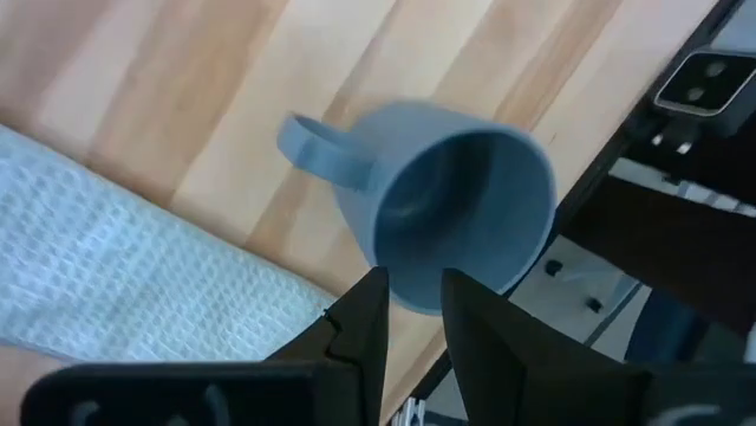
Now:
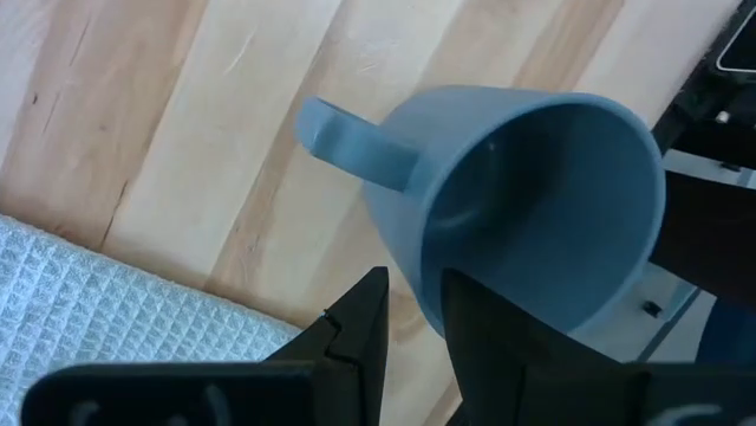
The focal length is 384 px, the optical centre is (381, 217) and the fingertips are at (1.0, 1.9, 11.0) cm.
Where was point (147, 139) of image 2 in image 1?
[214, 117]
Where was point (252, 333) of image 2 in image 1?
[280, 286]
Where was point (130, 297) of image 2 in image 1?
[189, 248]
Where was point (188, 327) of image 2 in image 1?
[231, 277]
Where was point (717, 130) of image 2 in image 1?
[652, 150]
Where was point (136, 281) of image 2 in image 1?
[194, 235]
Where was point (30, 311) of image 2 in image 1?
[106, 254]
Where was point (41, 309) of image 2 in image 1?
[116, 253]
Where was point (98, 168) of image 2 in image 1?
[172, 140]
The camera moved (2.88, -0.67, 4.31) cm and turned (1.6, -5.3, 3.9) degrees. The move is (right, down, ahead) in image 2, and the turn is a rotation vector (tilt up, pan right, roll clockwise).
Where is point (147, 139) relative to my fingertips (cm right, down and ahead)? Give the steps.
Same point in image 1: (214, 117)
Lens distortion: small
With the camera's turn undone = (214, 117) rotated by (-1.6, 5.3, -3.9) degrees = (250, 142)
Disparity in x = 250 - 147 = 103 px
Pixels from centre = 250 - 381 = -131 px
Depth = (focal length · move right - pixels from centre · move ahead) / disparity = (384 · 2.88 - (-131) · 4.31) / 103 = (1105.92 - (-564.61)) / 103 = 1670.53 / 103 = 16.2 cm
Right of the camera ≈ -10.0 cm
Down from the camera ≈ -3.3 cm
From the fingertips = (right, down, depth) - fingertips = (-10.0, -3.3, 16.2) - (1.0, 1.9, 11.0) = (-11.0, -5.2, 5.2) cm
Between the fingers? no
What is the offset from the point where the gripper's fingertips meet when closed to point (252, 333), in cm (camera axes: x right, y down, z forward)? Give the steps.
Same point in image 1: (280, 286)
Lens distortion: small
With the camera's turn undone = (280, 286) rotated by (-1.6, 5.3, -3.9) degrees = (322, 301)
Disparity in x = 322 - 252 = 70 px
Pixels from centre = 322 - 381 = -59 px
Depth = (focal length · move right - pixels from centre · move ahead) / disparity = (384 · 2.88 - (-59) · 4.31) / 70 = (1105.92 - (-254.29)) / 70 = 1360.21 / 70 = 19.4 cm
Right of the camera = (x - centre x) · depth / focal length = (252 - 381) · 19.4 / 384 = -6.5 cm
Down from the camera = (y - centre y) · depth / focal length = (333 - 217) · 19.4 / 384 = 5.9 cm
From the fingertips = (right, down, depth) - fingertips = (-6.5, 5.9, 19.4) - (1.0, 1.9, 11.0) = (-7.5, 4.0, 8.4) cm
Between the fingers? no
